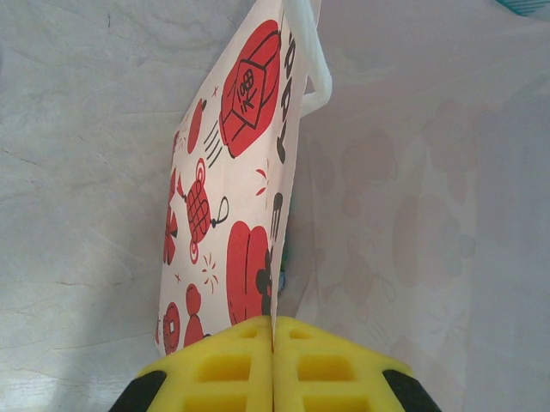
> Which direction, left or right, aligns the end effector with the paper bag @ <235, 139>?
Left
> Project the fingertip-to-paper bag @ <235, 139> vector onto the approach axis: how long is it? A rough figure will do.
65mm
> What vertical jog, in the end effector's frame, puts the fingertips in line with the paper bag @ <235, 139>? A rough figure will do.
Up: 38mm
